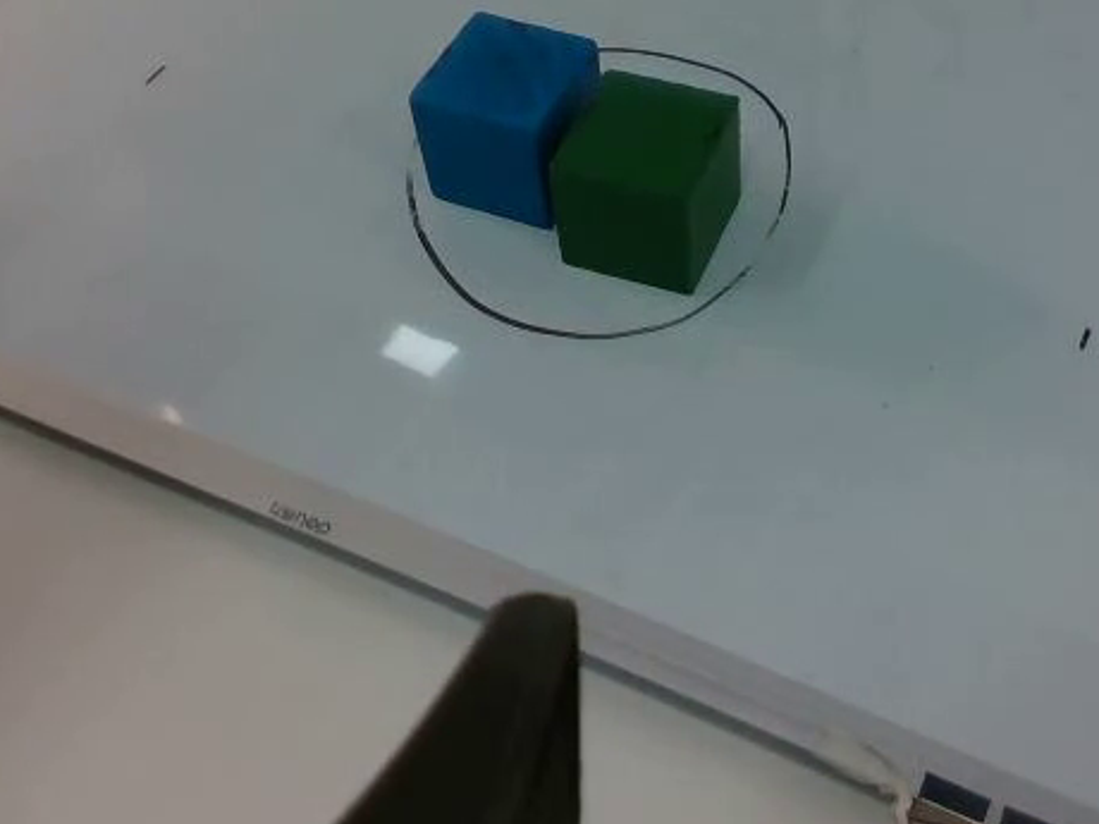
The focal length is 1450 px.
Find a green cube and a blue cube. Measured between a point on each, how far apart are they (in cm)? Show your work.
Green cube: at (646, 180), depth: about 46.4 cm
Blue cube: at (507, 84), depth: about 49.7 cm
Offset in the image plane: about 5.9 cm
Depth offset = 49.7 - 46.4 = 3.3 cm
Straight-line distance = sqrt(offset in the image plane^2 + depth offset^2) = sqrt(5.9^2 + 3.3^2) = 6.8 cm
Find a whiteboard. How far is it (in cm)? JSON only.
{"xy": [980, 495], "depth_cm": 44.0}
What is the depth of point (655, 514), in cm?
44.2
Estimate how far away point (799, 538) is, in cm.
43.4
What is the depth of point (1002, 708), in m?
0.395
